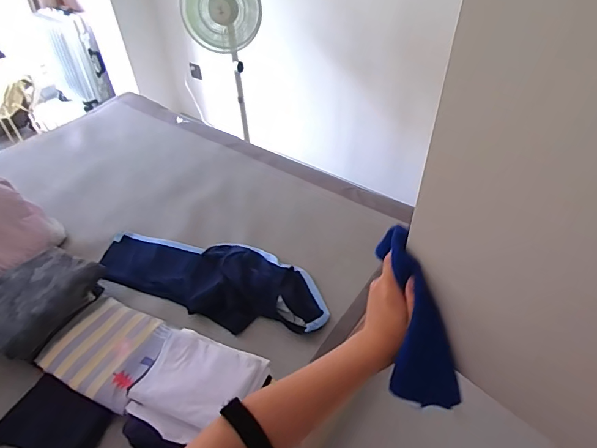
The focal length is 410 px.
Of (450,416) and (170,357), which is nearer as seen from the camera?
(170,357)

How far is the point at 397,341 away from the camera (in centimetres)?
43.2

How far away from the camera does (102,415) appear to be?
1.014 m

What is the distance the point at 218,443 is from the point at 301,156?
2.019 metres

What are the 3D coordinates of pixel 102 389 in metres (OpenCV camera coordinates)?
(-0.485, 0.410, 1.032)

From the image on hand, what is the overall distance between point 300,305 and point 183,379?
0.397 m

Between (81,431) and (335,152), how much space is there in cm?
173.4

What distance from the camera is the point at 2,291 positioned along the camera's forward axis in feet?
3.878

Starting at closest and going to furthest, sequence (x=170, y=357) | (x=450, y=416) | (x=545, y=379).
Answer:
(x=545, y=379) < (x=170, y=357) < (x=450, y=416)

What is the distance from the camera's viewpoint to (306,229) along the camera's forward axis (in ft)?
4.701

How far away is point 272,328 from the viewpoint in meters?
1.210

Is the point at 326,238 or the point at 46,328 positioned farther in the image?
the point at 326,238

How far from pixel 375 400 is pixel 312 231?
132.4cm

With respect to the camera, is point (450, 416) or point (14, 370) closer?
point (14, 370)

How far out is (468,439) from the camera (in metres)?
1.940

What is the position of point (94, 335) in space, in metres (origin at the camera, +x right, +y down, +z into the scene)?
(-0.562, 0.306, 1.151)

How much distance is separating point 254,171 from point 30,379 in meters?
1.005

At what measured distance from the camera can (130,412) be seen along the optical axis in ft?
3.178

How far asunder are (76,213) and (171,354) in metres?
0.831

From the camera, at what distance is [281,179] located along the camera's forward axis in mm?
1574

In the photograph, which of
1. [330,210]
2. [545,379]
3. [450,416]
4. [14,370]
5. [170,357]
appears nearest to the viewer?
[545,379]

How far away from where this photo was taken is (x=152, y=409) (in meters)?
0.922

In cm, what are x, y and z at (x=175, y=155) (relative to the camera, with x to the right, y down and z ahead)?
(-56.4, -31.5, 191.4)
